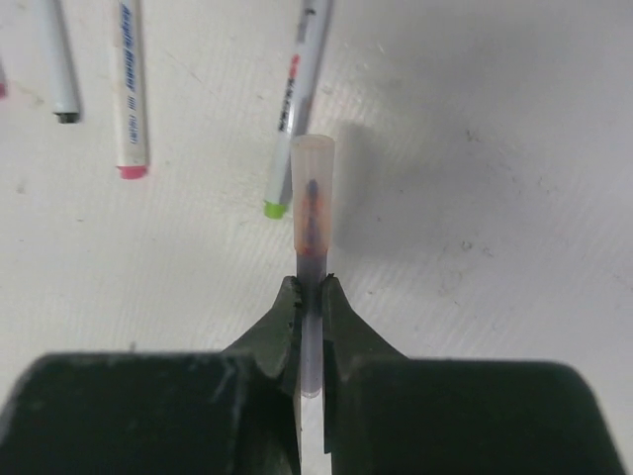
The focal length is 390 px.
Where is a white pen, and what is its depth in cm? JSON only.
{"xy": [295, 88], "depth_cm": 15.3}
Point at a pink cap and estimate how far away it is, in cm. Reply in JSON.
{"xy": [129, 172], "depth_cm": 17.7}
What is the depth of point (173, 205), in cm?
18.9
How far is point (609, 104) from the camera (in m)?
0.143
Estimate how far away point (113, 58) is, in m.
0.160
